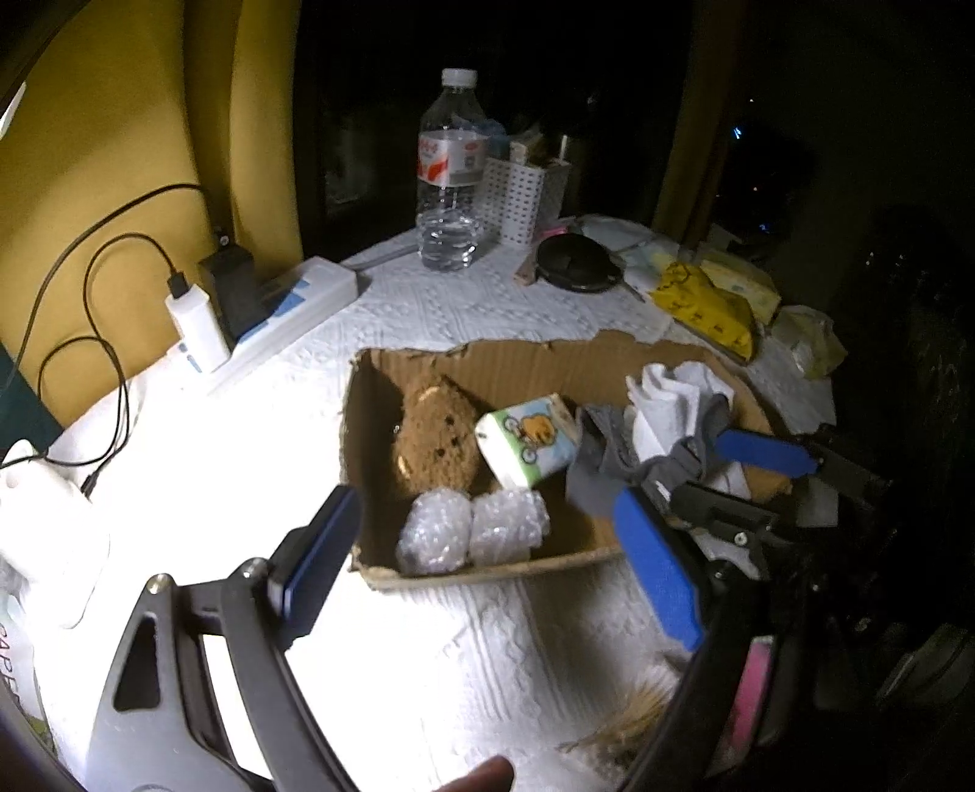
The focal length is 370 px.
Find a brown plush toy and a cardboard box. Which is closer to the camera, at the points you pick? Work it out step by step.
Brown plush toy: pixel (434, 446), depth ≈ 20.1 cm
Cardboard box: pixel (499, 375), depth ≈ 23.7 cm
Depths: 20.1 < 23.7
Answer: brown plush toy
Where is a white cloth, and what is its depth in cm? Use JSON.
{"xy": [425, 683], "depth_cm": 14.7}
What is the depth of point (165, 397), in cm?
23.0
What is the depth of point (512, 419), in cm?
21.0
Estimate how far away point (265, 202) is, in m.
0.25
